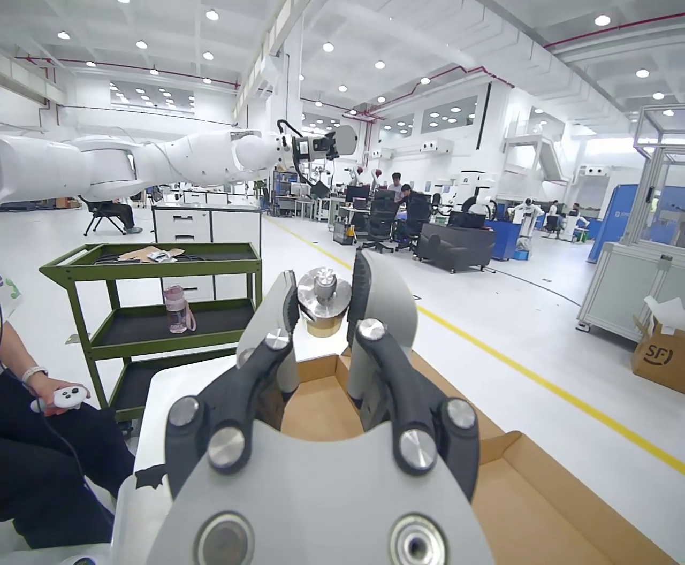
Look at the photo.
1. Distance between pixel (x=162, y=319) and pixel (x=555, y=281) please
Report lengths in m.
4.55
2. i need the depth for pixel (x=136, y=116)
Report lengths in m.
6.18
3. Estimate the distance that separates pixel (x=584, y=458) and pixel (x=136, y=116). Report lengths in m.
9.36
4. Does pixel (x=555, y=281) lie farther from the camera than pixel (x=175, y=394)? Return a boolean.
true
